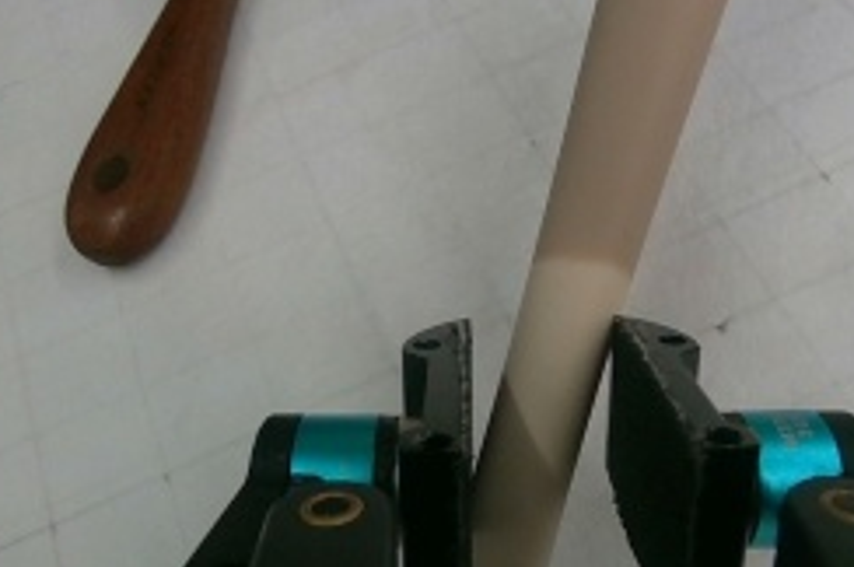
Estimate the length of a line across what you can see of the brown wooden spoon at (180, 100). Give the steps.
Actual size ~ 2.0 cm
Endpoints: (127, 77), (210, 113)
Size in the image = sqrt((210 - 127)**2 + (113 - 77)**2) = 90 px
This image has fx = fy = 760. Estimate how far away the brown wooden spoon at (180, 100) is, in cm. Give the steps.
Depth = focal length * actual size / size in the image = 760 * 2.0 / 90 = 16.9 cm
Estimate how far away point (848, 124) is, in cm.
15.7
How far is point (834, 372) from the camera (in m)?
0.137
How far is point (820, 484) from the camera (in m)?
0.067
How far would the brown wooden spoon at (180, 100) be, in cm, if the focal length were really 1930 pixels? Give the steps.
Depth = focal length * actual size / size in the image = 1930 * 2.0 / 90 = 42.9 cm
